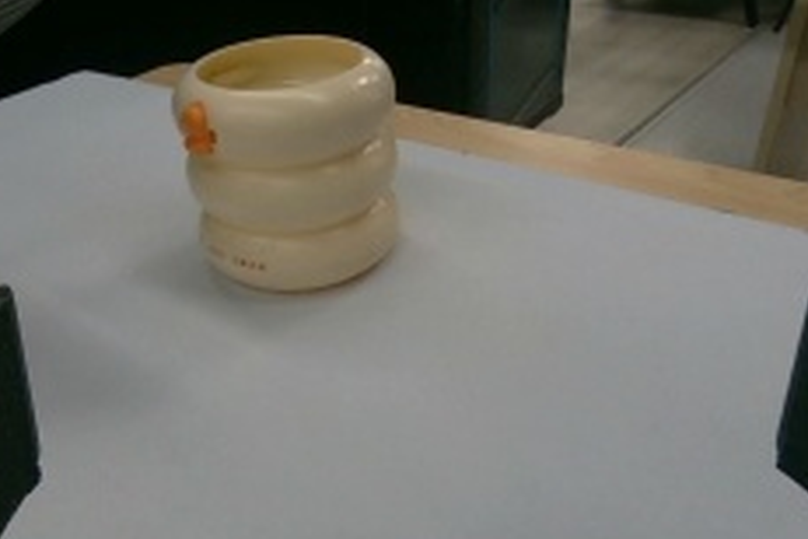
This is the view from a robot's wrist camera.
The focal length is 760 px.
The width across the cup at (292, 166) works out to 9.5cm.
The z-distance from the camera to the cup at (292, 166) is 33.2cm.
